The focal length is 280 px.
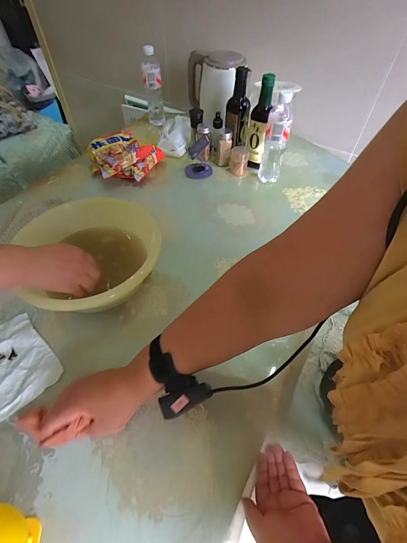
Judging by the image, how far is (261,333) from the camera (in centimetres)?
33.5

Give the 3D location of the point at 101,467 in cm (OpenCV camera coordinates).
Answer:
(-15.0, 28.9, 41.0)

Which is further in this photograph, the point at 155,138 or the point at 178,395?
the point at 155,138

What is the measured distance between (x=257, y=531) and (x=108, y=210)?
625mm

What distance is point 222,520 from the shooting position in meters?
0.38

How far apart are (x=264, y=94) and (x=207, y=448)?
2.796 feet

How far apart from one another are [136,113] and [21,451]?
1.50 m

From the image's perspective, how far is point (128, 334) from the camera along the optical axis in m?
0.55

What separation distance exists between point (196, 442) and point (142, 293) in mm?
304

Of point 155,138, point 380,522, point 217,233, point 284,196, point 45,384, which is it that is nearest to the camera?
point 380,522

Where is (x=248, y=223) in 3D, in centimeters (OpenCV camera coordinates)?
(12.2, -12.8, 75.2)

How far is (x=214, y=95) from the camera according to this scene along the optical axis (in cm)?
92.3

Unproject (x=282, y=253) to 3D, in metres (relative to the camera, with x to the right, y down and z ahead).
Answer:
(0.084, -0.019, 0.294)

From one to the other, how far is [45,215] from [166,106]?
974mm

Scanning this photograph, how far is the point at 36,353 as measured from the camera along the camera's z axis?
515 millimetres

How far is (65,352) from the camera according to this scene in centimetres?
51.6

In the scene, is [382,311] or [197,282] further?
[197,282]

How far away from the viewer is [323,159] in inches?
37.26

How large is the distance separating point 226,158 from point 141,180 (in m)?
0.28

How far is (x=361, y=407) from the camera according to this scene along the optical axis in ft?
0.74

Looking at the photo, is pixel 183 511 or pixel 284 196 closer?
pixel 183 511

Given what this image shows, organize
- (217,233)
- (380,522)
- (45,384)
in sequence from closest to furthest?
(380,522), (45,384), (217,233)

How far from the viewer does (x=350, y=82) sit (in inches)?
38.44
